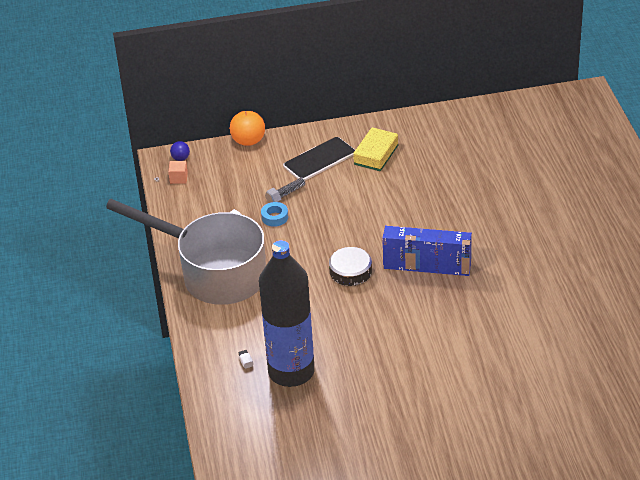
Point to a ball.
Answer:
[179, 151]

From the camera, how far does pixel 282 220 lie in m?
3.276

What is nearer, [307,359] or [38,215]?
[307,359]

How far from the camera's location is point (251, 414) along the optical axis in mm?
2894

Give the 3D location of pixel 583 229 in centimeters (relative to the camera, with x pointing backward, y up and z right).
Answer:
(-322.6, 2.1, 53.6)

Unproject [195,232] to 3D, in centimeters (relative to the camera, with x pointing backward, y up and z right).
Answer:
(-317.5, 1.5, -24.9)

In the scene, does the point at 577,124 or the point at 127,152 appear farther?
the point at 127,152

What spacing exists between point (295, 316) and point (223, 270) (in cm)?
27.7

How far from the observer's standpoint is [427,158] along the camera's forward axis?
342.1 centimetres

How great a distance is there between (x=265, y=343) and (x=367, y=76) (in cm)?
102.3

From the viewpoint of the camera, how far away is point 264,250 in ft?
10.233

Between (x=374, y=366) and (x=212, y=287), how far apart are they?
0.361 metres

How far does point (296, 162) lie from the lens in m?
3.420

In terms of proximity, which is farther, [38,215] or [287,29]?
[38,215]

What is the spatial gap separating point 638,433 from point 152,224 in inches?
40.51

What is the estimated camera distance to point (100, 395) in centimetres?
401.3

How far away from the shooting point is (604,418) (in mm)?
2845

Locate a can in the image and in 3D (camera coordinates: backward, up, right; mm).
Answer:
(350, 266), at (-3126, -52, 60)

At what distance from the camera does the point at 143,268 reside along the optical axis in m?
4.361
